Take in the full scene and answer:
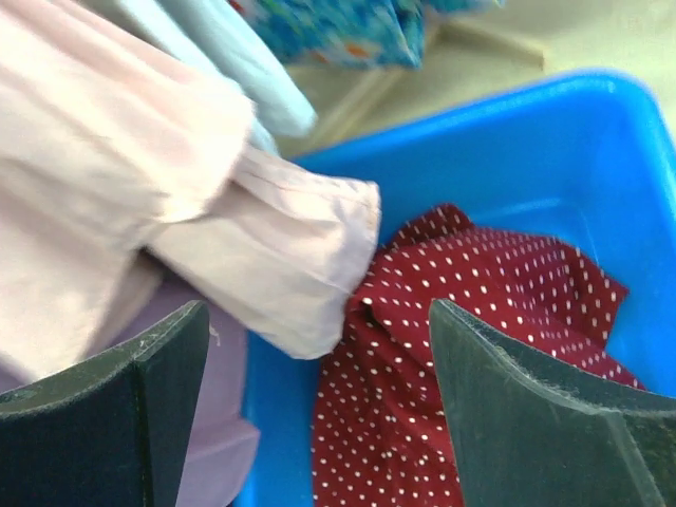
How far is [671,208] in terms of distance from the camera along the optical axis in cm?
26.9

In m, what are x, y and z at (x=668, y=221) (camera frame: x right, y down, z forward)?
(0.192, -0.019, 0.271)

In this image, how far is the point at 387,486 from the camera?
1.137ft

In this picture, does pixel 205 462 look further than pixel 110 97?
Yes

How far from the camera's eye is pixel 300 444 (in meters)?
0.36

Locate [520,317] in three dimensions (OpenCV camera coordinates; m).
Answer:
(0.116, 0.041, 0.294)

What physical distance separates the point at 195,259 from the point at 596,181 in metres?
0.32

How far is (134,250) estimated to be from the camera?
0.557 ft

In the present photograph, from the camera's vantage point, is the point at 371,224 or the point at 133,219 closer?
the point at 133,219

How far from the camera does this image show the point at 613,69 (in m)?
0.44

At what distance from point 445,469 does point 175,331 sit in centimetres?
27.6

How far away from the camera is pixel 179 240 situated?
6.82 inches

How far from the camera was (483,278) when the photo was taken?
0.984ft

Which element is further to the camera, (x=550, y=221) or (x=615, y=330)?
(x=550, y=221)

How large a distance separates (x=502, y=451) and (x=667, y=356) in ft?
0.87

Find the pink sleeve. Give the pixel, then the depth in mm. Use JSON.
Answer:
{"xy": [268, 264], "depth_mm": 192}

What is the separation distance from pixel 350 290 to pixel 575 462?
0.16 metres

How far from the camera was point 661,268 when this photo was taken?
0.931 ft
